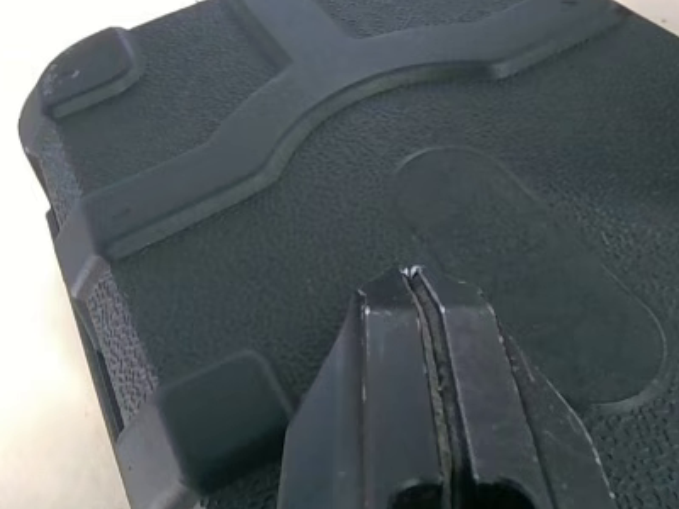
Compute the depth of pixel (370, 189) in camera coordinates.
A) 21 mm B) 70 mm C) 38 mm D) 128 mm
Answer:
D) 128 mm
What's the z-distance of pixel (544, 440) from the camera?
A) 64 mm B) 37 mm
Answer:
A) 64 mm
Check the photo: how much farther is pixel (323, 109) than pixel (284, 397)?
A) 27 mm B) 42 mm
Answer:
B) 42 mm
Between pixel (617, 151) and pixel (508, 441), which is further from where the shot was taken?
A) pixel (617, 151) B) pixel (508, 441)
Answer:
A) pixel (617, 151)
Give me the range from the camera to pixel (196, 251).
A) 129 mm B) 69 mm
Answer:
A) 129 mm
